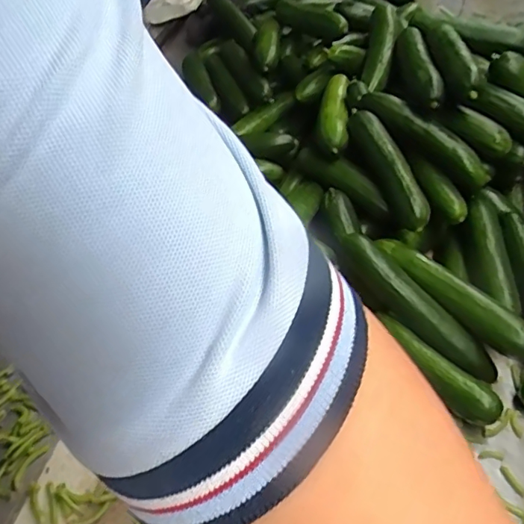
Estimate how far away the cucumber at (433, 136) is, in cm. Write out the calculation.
Endpoints: (368, 93), (487, 183)
Actual span ≈ 13.8 cm
Span in pixels = √((487 − 368)² + (183 − 93)²) = 149 px
Focal length ≈ 510 px
Distance from the camera = focal length × actual span ÷ span in pixels = 510 × 13.8 ÷ 149 = 47.2 cm
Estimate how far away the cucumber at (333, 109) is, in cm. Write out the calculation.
Endpoints: (336, 74), (335, 154)
Actual span ≈ 8.1 cm
Span in pixels = √((336 − 335)² + (154 − 74)²) = 80 px
Distance from the camera = focal length × actual span ÷ span in pixels = 510 × 8.1 ÷ 80 = 51.6 cm
